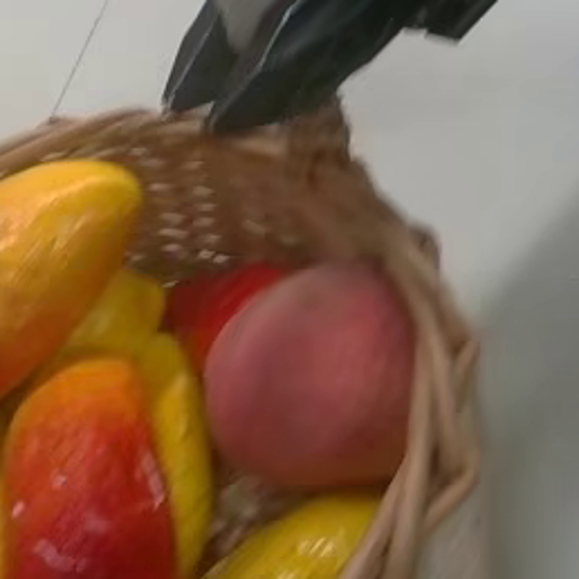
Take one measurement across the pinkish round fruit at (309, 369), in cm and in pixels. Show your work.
True span ≈ 6.0 cm
Edge pixels: (309, 268), (309, 490)
Span in pixels = 490 - 268 = 222 px
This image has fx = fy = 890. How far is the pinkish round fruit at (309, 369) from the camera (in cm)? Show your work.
Distance = focal length · true span / span in pixels = 890 · 6.0 / 222 = 24.1 cm
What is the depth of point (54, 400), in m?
0.243
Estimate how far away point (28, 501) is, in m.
0.221
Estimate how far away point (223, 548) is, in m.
0.238
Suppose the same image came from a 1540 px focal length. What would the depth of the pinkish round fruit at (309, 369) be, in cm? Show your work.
Distance = focal length · true span / span in pixels = 1540 · 6.0 / 222 = 41.6 cm
